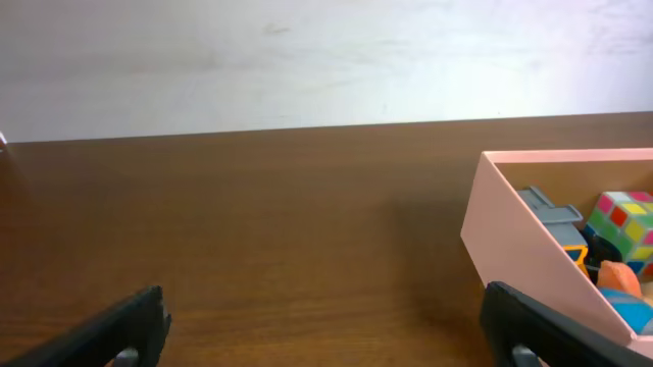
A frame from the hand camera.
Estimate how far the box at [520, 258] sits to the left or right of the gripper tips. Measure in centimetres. That's 14.3 cm to the right.
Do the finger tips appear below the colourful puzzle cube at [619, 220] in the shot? Yes.
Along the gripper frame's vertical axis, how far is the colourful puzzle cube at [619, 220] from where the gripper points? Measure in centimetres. Move the gripper 9.1 cm down.
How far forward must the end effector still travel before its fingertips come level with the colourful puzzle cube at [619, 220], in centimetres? 18.6 cm or so.
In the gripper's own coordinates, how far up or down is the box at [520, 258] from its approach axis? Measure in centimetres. Shift 8.5 cm down.
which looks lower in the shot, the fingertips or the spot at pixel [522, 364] The spot at pixel [522, 364] is lower in the shot.
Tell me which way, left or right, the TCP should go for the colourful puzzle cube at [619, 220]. Looks like right.
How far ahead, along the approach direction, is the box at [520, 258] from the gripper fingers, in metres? Estimated 0.125 m.
